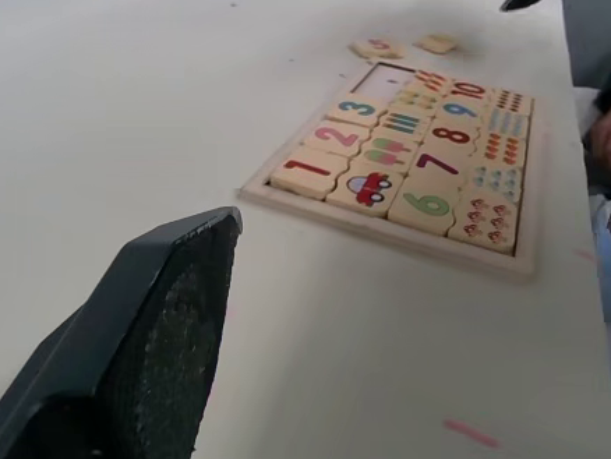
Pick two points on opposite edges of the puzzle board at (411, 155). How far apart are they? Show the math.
Actual size ≈ 12.9 cm
Edges: (303, 125), (538, 192)
Size in the image = √((538 − 303)² + (192 − 125)²) = 244 px
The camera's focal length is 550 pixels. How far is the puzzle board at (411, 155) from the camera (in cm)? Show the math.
Depth = focal length × actual size ÷ size in the image = 550 × 12.9 ÷ 244 = 29.1 cm
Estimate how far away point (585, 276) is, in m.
0.231
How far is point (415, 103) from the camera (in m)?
0.347
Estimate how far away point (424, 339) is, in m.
0.187
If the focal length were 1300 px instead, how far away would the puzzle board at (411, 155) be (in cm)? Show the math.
Depth = focal length × actual size ÷ size in the image = 1300 × 12.9 ÷ 244 = 68.7 cm
